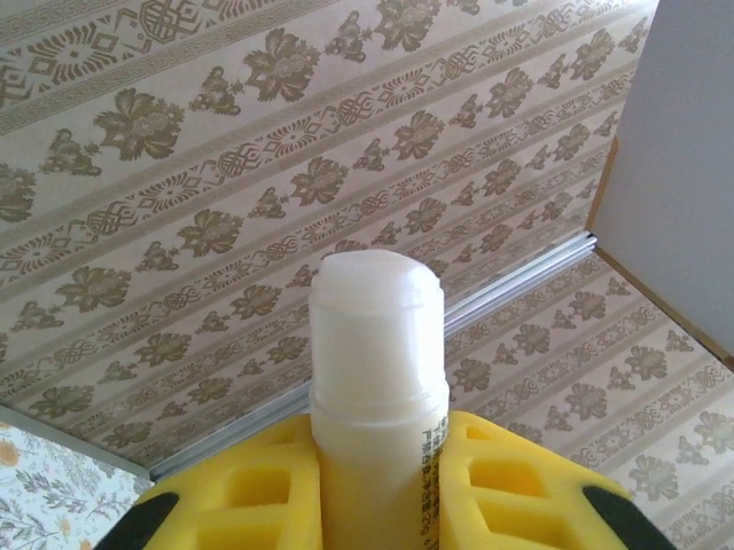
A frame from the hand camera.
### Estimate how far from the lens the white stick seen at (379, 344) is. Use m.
0.069

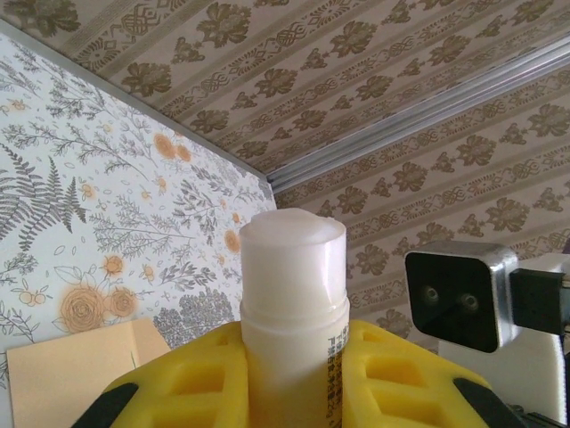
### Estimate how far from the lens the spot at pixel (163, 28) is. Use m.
0.423

